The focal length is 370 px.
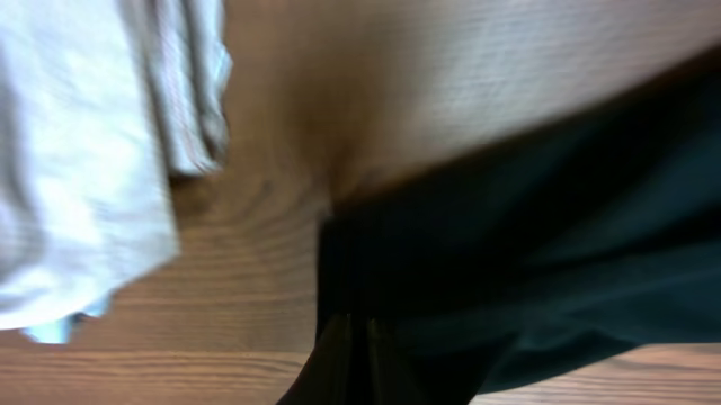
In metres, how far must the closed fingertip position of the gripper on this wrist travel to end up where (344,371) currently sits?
0.030

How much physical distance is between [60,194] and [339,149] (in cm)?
12.6

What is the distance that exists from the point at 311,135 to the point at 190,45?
7.3 centimetres

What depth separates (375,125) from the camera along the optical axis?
193mm

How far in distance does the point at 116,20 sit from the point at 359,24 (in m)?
0.102

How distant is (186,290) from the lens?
0.805ft

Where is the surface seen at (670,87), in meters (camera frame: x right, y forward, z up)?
(0.144, 0.169, 0.054)

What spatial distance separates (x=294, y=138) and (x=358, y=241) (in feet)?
0.225

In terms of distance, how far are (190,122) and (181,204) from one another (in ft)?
0.227

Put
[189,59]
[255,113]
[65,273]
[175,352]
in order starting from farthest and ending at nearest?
1. [175,352]
2. [255,113]
3. [189,59]
4. [65,273]

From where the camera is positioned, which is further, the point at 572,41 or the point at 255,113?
the point at 255,113

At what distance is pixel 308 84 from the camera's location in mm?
191

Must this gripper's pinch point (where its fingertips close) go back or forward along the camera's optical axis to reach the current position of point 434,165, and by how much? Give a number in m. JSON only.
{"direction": "forward", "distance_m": 0.100}

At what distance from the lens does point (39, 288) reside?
0.157 m

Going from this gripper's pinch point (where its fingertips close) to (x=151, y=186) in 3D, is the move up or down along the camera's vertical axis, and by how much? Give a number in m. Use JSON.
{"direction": "up", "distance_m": 0.041}

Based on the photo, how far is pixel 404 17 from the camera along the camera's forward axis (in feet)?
0.573

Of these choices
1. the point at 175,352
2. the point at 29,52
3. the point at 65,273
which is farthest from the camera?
the point at 175,352

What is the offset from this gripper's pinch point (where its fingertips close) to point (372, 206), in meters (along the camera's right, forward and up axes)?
(0.007, 0.112, 0.032)

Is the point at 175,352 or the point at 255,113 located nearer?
the point at 255,113

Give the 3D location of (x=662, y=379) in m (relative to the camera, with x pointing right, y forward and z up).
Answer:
(0.182, 0.218, -0.106)

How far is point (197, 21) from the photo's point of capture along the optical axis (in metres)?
0.179

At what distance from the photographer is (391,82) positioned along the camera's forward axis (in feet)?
0.608

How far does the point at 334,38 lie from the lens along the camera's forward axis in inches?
7.18

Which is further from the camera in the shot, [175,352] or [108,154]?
[175,352]

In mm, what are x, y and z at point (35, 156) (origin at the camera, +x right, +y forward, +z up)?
(-130, 145, 19)

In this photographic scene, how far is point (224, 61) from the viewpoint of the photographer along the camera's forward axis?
19.2cm

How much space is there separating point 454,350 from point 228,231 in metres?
0.154
